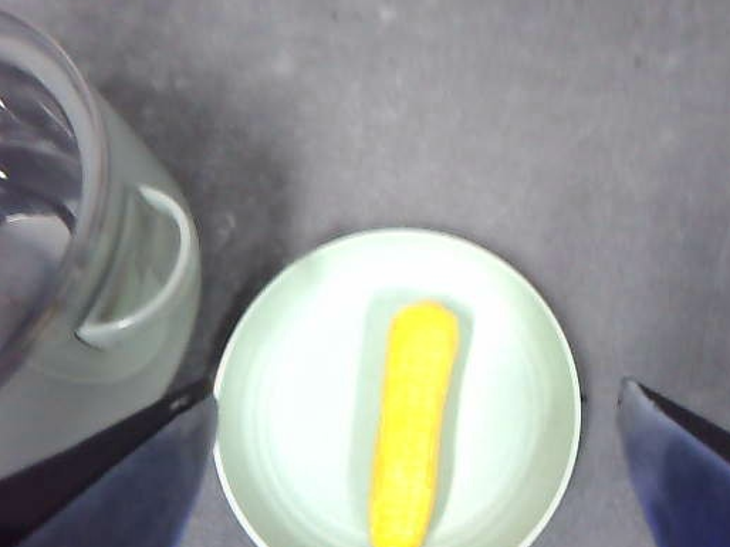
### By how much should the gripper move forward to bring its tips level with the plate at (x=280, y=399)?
roughly 20.6 centimetres

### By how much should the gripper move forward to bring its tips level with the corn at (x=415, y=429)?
roughly 16.2 centimetres

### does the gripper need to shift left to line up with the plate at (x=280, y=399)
yes

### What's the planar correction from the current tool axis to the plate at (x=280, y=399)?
left: 8.0 centimetres / down: 13.3 centimetres

